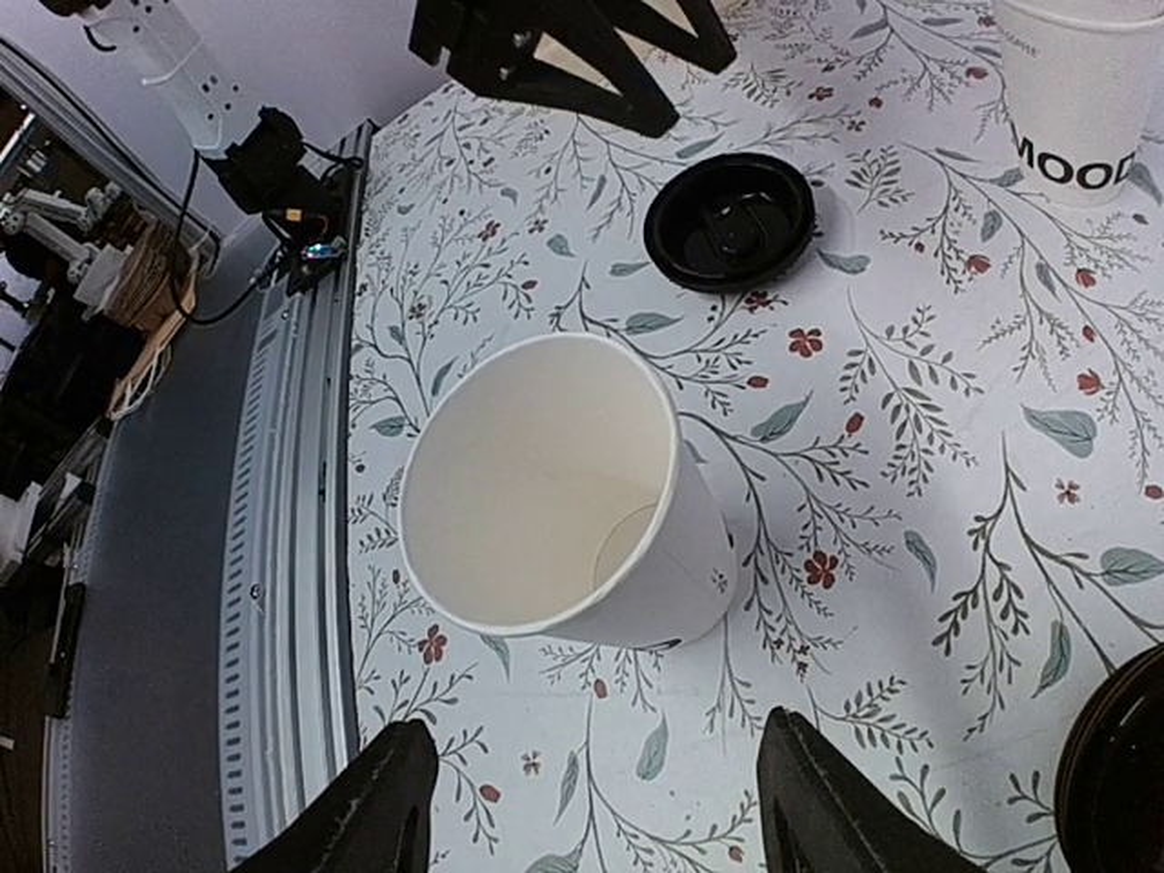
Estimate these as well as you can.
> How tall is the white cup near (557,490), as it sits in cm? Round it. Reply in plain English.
It stands 11 cm high.
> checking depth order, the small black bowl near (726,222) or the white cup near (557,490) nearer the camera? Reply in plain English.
The white cup is nearer.
